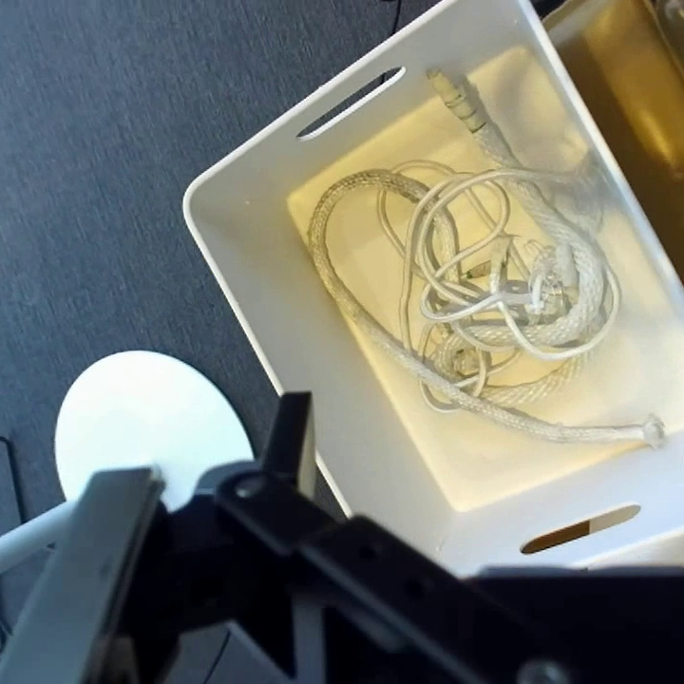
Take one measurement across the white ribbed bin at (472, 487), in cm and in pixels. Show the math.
Real size ≈ 37.6 cm
Opposite edges: (338, 76), (596, 555)
Apparent size = √((596 - 338)² + (555 - 76)²) = 544 px
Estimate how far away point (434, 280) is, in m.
0.612
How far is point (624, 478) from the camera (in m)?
0.574
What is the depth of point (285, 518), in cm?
10.5
